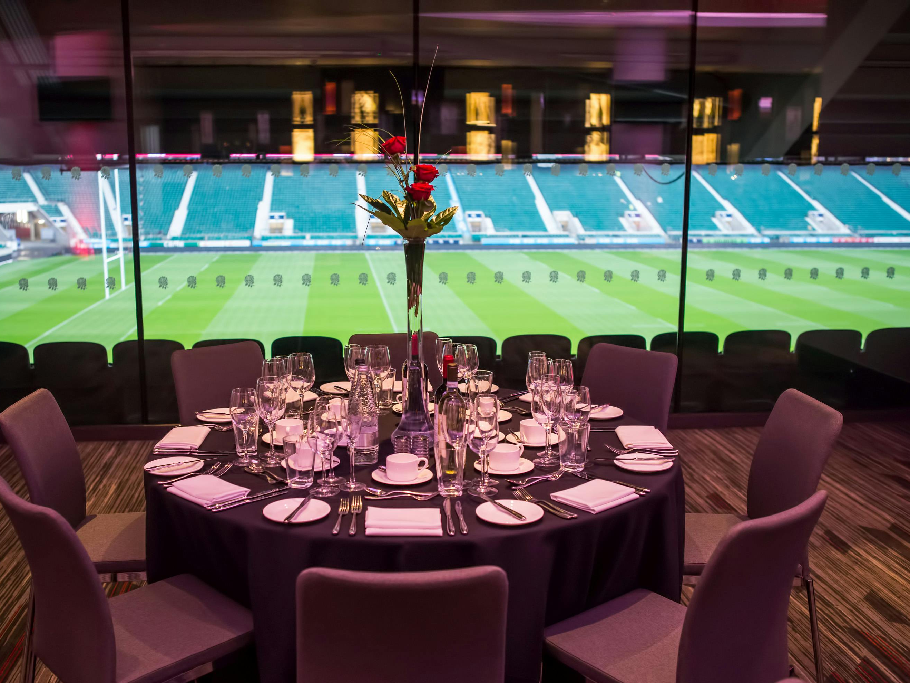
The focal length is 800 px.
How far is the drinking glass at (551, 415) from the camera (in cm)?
258.4
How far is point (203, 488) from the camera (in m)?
2.36
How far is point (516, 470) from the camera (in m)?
2.50
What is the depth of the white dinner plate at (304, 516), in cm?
218.4
